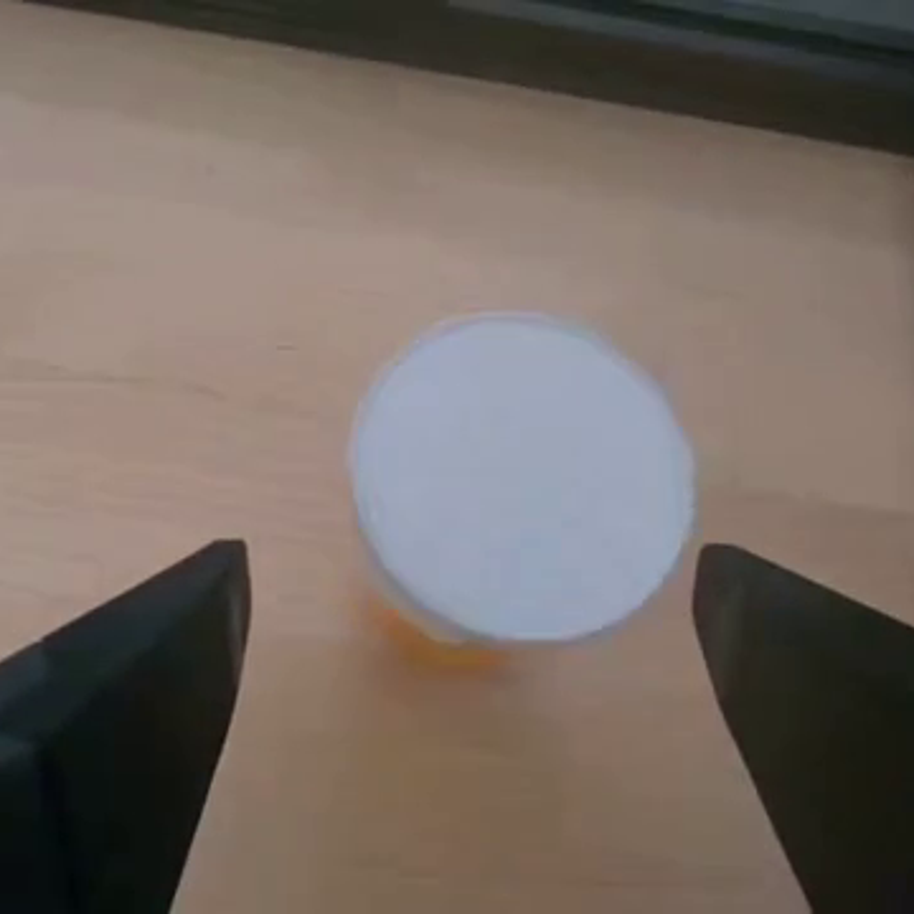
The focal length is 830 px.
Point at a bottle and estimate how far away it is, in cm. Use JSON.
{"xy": [524, 478], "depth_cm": 11.2}
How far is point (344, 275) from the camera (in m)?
0.190
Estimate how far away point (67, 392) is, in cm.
17.6
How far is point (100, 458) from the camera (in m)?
0.171
